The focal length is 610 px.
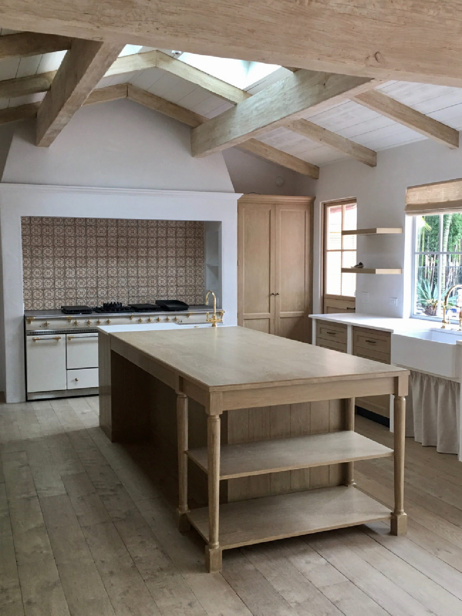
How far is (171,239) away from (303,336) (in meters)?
2.01

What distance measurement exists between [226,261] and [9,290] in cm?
234

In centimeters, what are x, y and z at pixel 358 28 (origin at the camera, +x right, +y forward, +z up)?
(51, 243, 111)

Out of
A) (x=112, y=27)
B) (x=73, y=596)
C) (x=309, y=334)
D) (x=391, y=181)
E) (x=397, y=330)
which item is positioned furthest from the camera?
(x=309, y=334)

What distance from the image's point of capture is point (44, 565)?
286 centimetres

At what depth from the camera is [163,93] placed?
6.27 m

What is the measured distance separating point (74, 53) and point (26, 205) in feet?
7.49

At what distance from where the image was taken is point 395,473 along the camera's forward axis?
3.14 metres

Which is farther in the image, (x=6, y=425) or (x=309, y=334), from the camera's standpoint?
(x=309, y=334)

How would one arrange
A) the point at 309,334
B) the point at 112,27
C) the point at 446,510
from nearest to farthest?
the point at 112,27 → the point at 446,510 → the point at 309,334

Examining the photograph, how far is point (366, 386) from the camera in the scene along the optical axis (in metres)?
3.05

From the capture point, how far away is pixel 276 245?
726 cm

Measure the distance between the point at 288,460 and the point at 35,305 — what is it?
4.50 meters

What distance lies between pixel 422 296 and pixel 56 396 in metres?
3.78

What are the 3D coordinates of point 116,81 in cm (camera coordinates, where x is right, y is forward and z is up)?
(-112, 596, 222)

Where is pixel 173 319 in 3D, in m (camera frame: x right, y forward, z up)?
(-0.62, 6.55, -0.12)

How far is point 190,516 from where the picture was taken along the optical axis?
3.17 meters

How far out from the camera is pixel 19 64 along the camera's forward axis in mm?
4727

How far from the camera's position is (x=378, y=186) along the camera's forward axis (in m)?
6.15

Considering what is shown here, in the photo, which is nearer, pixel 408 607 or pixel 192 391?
pixel 408 607

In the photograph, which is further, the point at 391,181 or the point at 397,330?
the point at 391,181

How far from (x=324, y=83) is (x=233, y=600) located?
3.25 metres

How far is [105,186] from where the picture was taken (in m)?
6.37
